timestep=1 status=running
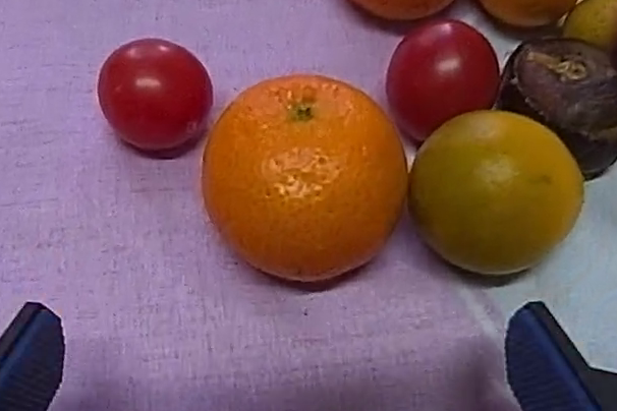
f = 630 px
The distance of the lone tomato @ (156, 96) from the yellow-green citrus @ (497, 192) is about 3.3in.
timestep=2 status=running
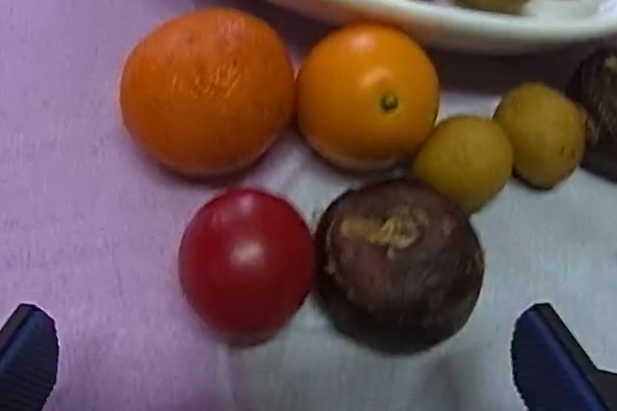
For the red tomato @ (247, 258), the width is 1.2in.
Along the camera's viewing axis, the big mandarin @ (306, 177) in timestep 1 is 4.8in out.
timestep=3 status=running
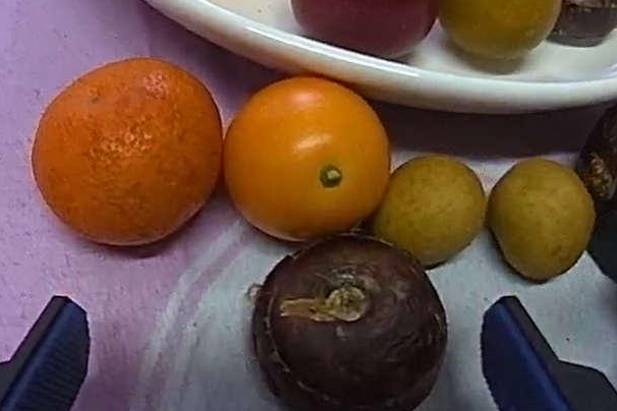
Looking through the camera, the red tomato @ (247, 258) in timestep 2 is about 4.9in away.
